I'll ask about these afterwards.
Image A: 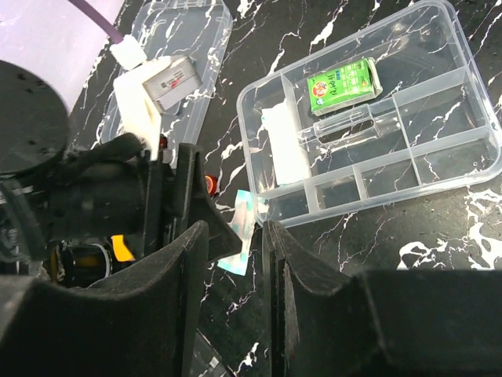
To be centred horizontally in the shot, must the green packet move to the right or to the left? left
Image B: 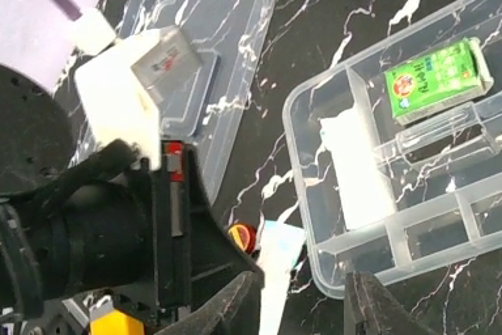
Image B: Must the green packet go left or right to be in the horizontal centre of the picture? left
